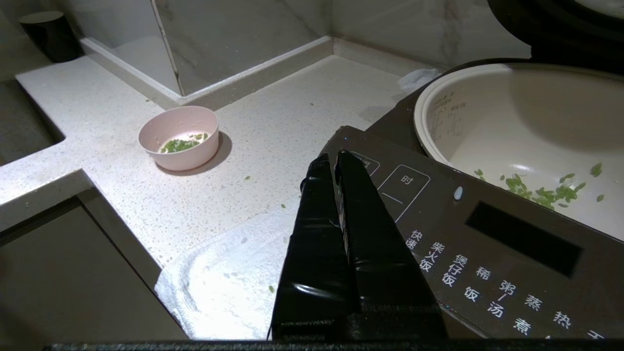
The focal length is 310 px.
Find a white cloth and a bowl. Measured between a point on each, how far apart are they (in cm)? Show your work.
White cloth: pixel (213, 291), depth: about 32.4 cm
Bowl: pixel (187, 123), depth: about 52.0 cm
Difference in the image plane: about 23.5 cm
Depth difference = 52.0 - 32.4 = 19.6 cm
Straight-line distance = sqrt(difference in the image plane^2 + depth difference^2) = sqrt(23.5^2 + 19.6^2) = 30.6 cm
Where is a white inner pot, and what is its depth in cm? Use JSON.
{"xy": [516, 118], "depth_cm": 34.3}
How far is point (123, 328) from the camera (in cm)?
70.9
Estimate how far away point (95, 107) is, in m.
0.614
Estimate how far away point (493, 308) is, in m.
0.120
